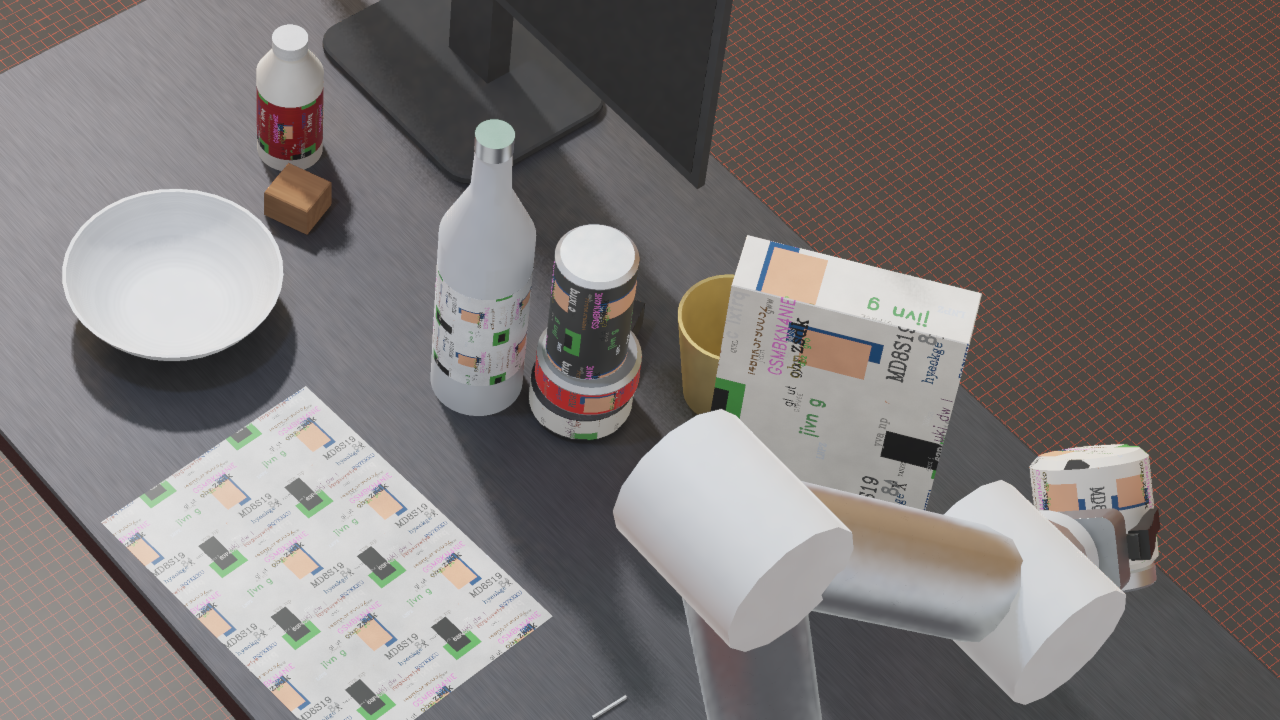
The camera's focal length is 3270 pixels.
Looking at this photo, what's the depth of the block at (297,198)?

About 2.8 m

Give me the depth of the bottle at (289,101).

About 2.7 m

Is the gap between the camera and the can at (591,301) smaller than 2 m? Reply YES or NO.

NO

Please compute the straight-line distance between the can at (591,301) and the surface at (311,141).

About 0.4 m

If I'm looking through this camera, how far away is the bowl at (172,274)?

About 2.7 m

